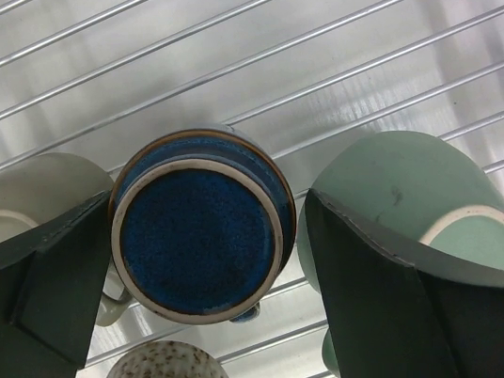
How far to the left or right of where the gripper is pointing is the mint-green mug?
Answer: Right by 7.4 cm
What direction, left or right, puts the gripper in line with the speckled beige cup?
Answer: Left
